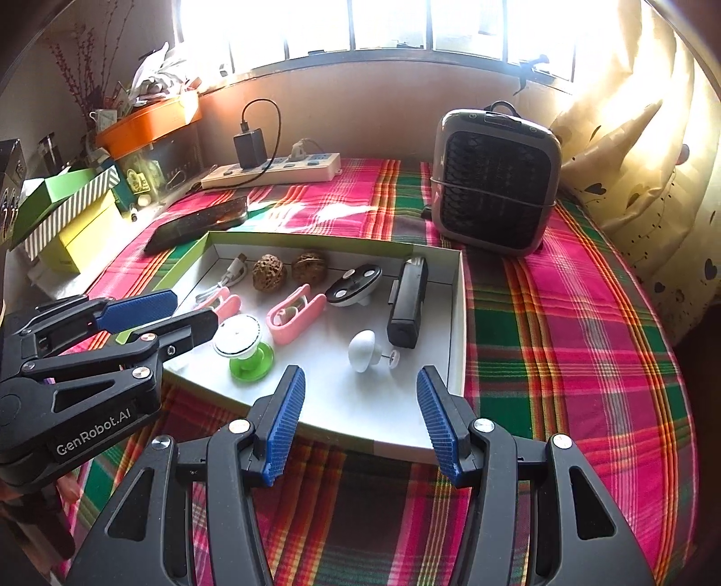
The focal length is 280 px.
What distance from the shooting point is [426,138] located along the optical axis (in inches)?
17.22

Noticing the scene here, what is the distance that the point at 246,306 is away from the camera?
0.713 ft

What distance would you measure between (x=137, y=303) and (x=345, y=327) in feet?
0.465

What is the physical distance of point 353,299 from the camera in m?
0.191

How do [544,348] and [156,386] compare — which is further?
[544,348]

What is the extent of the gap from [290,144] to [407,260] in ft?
1.501

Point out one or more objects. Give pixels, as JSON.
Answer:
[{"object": "tray", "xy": [458, 316]}]

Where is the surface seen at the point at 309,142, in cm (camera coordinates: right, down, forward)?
(-8.9, -28.8, 43.6)

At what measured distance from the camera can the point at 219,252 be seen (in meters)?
0.261

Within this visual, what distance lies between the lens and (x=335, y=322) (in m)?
0.200

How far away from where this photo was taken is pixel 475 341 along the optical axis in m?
0.184

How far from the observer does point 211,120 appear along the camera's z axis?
1.579 ft

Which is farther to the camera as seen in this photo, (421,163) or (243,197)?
(421,163)

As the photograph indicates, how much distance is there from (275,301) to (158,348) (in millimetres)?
126

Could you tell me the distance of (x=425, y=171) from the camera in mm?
412

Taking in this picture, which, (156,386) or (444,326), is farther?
(444,326)

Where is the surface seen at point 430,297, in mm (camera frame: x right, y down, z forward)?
(56, -4, 211)
